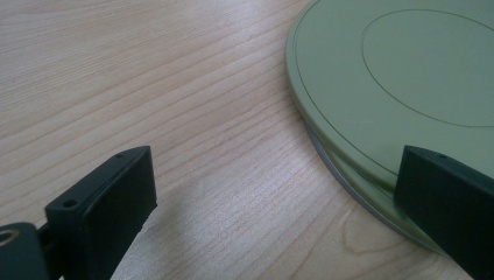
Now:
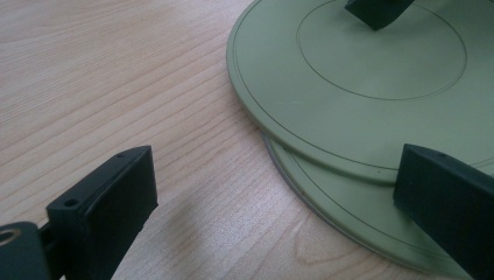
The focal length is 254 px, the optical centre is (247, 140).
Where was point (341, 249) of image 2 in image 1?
[389, 240]
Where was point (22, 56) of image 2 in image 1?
[52, 30]
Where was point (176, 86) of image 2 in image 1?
[215, 71]
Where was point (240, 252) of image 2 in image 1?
[289, 239]
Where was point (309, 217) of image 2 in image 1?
[355, 208]
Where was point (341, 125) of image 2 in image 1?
[392, 120]
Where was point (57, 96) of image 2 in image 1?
[91, 72]
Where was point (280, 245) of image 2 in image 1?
[328, 234]
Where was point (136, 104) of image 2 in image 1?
[175, 86]
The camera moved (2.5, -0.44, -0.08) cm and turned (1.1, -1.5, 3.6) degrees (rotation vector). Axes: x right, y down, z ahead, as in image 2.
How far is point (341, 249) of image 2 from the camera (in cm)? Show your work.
Match in image 1: (389, 240)
Lens distortion: small
Corrected for the turn = (389, 240) rotated by (-1.1, 1.5, -3.6) degrees = (405, 238)
Disparity in x = 405 − 341 = 64 px
Pixels from centre = 405 − 247 = 158 px
Depth = (focal length × move right − pixels from centre × move ahead) ÷ disparity = (254 × 2.5 − 158 × (-0.08)) ÷ 64 = (635 − (-12.64)) ÷ 64 = 647.64 ÷ 64 = 10.1 cm
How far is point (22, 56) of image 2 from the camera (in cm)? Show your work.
Match in image 1: (52, 30)
Lens distortion: small
Corrected for the turn = (52, 30) rotated by (-1.1, 1.5, -3.6) degrees = (58, 50)
Disparity in x = 58 − 22 = 36 px
Pixels from centre = 58 − 247 = -189 px
Depth = (focal length × move right − pixels from centre × move ahead) ÷ disparity = (254 × 2.5 − (-189) × (-0.08)) ÷ 36 = (635 − 15.12) ÷ 36 = 619.88 ÷ 36 = 17.2 cm
